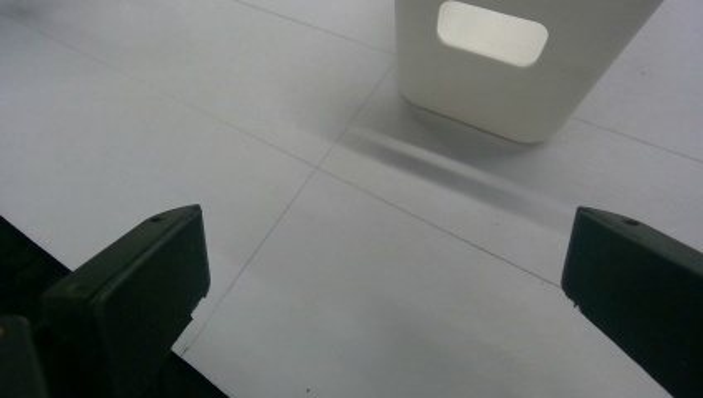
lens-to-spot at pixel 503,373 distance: 14 cm
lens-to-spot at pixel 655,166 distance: 18 cm
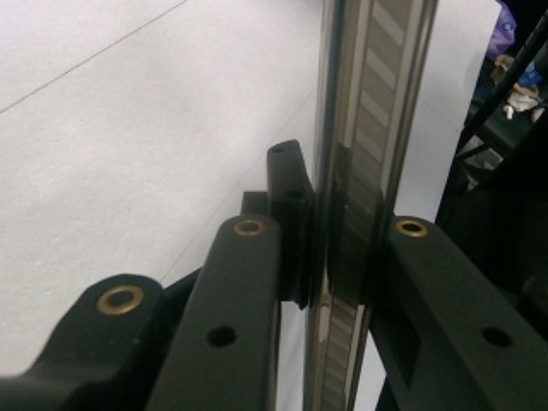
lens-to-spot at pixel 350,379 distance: 9 cm
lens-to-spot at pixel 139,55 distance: 19 cm
